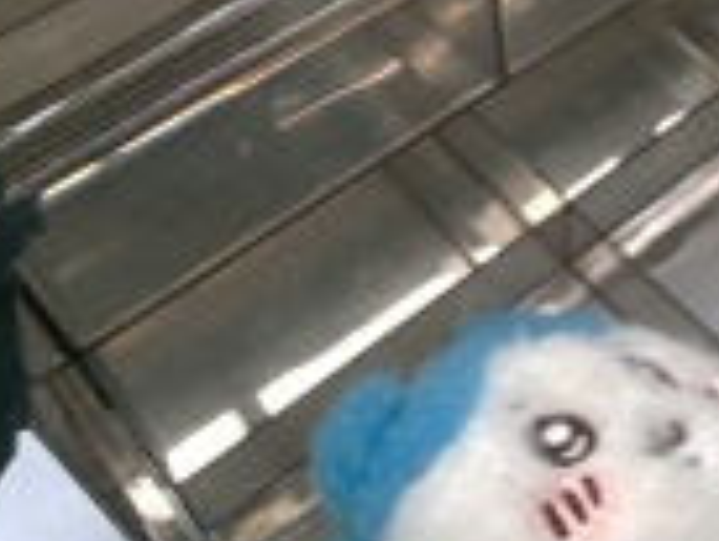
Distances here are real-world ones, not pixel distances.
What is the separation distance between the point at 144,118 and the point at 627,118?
0.089 metres

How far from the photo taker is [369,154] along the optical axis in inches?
6.30

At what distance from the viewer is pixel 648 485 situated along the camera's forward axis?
0.128 metres

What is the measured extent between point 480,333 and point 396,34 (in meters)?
0.041

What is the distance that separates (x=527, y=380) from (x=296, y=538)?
0.084 m

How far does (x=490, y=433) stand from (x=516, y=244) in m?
0.062

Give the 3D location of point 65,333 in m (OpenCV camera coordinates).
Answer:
(-0.036, 0.008, 0.147)

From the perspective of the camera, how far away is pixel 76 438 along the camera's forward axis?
157 millimetres

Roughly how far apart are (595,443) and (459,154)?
0.228 ft

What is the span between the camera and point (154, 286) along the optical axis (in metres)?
0.152

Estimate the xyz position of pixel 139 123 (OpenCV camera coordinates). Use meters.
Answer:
(-0.025, -0.017, 0.133)

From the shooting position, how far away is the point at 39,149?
0.131 m

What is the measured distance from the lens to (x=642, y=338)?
0.147m

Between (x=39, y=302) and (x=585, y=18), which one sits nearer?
(x=39, y=302)

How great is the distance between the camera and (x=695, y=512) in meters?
0.127

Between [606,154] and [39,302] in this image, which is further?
[606,154]

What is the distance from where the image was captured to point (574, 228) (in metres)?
0.188

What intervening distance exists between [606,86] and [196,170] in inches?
3.05

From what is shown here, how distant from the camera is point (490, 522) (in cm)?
12.5

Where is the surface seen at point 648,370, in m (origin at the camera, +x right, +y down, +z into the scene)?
(0.036, 0.012, 0.140)
